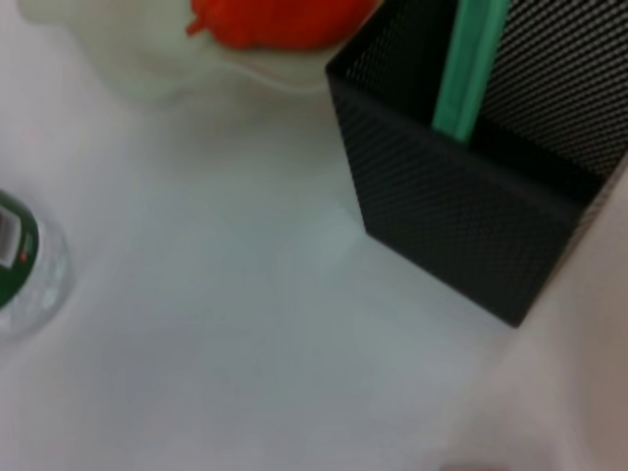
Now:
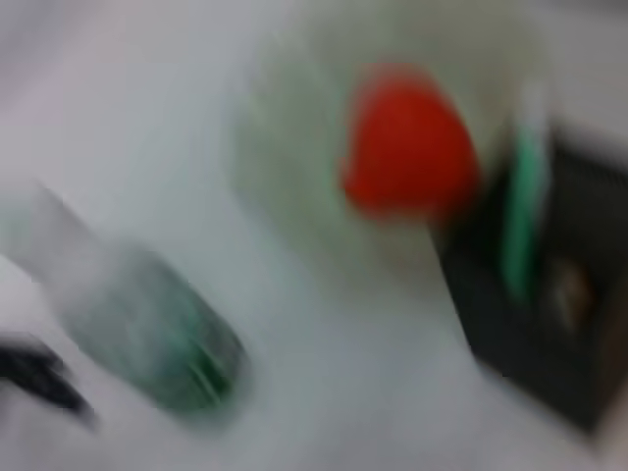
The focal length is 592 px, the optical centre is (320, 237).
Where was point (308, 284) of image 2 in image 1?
[130, 101]
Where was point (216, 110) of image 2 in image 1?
out of view
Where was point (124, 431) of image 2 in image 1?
out of view
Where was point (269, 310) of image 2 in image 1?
[72, 140]
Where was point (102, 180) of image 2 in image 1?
out of view
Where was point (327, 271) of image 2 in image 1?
[157, 82]
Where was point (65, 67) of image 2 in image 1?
out of view
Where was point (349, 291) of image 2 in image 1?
[191, 113]
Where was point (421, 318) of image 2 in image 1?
[292, 150]
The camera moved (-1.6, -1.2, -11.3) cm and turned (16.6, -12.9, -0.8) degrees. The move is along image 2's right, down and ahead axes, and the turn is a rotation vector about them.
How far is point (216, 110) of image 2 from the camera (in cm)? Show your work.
In image 1: out of view, so can't triangulate
Estimated depth ≈ 59.7 cm
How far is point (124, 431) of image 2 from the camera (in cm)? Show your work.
In image 1: out of view, so can't triangulate
Estimated depth ≈ 42.1 cm
